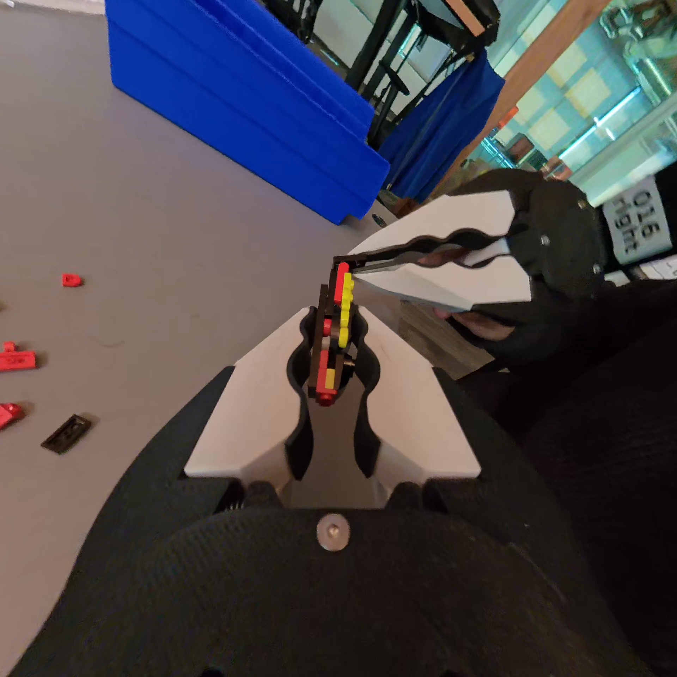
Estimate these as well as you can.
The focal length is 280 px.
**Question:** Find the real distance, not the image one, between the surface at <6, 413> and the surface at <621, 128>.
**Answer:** 666.1 cm

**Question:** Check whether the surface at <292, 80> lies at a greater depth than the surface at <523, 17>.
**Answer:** no

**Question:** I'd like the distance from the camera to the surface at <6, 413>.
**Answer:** 11.8 cm

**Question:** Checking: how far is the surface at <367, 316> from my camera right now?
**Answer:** 12.3 cm

